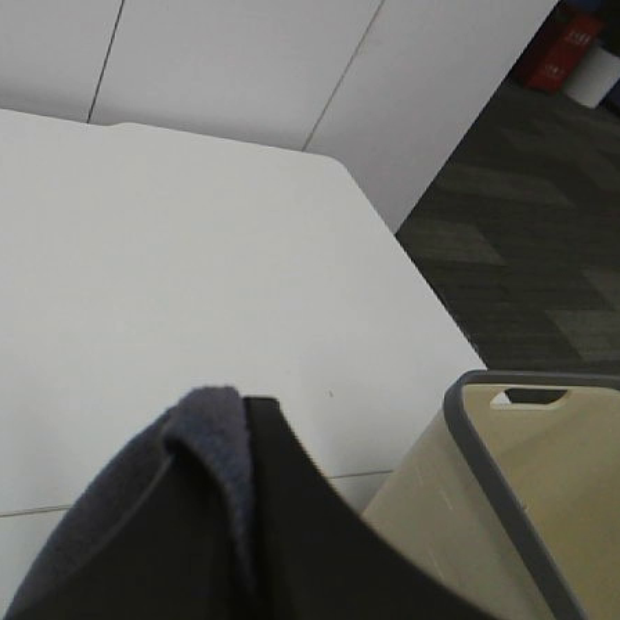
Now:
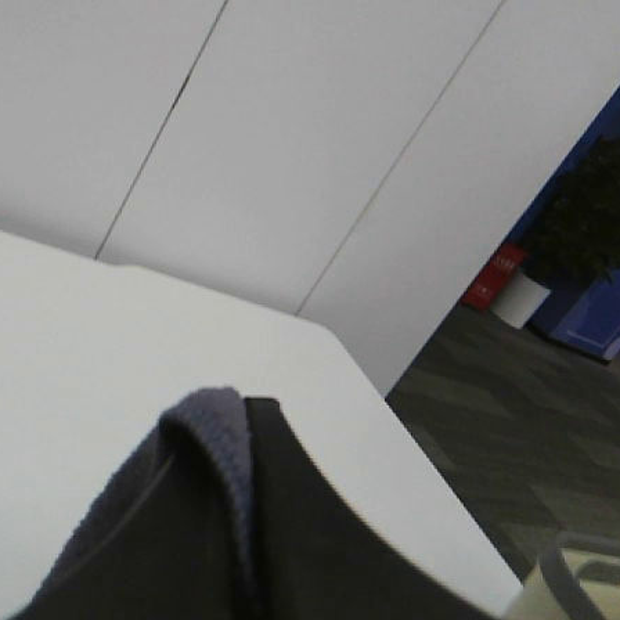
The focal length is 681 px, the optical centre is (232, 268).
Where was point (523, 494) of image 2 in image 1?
[576, 282]
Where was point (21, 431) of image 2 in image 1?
[14, 307]
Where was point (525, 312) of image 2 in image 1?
[601, 89]
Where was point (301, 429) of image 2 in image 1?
[292, 270]
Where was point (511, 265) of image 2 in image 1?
[586, 39]
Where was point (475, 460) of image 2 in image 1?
[527, 253]
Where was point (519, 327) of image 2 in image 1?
[594, 106]
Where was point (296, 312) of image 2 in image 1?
[304, 145]
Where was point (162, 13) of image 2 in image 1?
out of view
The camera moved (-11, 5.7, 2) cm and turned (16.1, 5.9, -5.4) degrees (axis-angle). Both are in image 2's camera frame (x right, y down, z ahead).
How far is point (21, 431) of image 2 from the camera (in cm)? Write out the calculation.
Same point in image 1: (14, 307)
Lens distortion: small
With the camera's turn undone = (14, 307) rotated by (-16.1, -5.9, 5.4) degrees = (-94, 486)
Parallax in x = -94 - 21 = -115 px
Pixels from centre = -94 - 232 = -326 px
Depth = (focal length * move right - pixels from centre * move ahead) / parallax = (681 * (-11) - (-326) * 2) / (-115) = (-7491 - (-652)) / (-115) = -6839 / (-115) = 59.5 cm
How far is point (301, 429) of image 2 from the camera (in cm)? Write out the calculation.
Same point in image 1: (292, 270)
Lens distortion: small
With the camera's turn undone = (292, 270) rotated by (-16.1, -5.9, 5.4) degrees = (213, 469)
Parallax in x = 213 - 301 = -88 px
Pixels from centre = 213 - 232 = -19 px
Depth = (focal length * move right - pixels from centre * move ahead) / parallax = (681 * (-11) - (-19) * 2) / (-88) = (-7491 - (-38)) / (-88) = -7453 / (-88) = 84.7 cm
